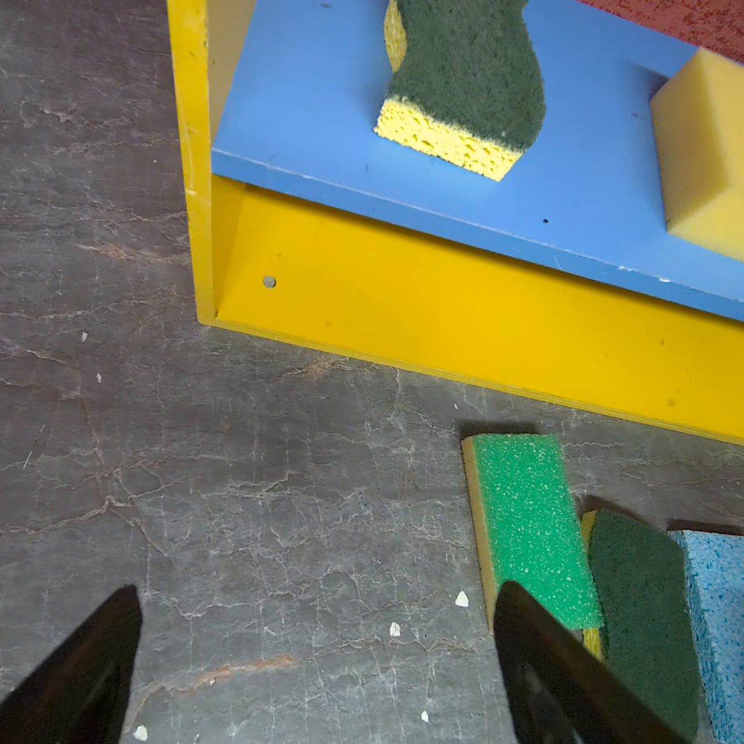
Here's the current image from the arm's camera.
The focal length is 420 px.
In the camera view, is neither 'the gripper is left of the green-topped sponge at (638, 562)' nor 'the green-topped sponge is right of the gripper' false? yes
Between saying the scourer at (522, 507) is on the photo's right and saying it is on the photo's left, which is accurate, the second or the first? the first
Would light from a torch held at the green-topped sponge have to travel left or right across the picture to reach the scourer? left
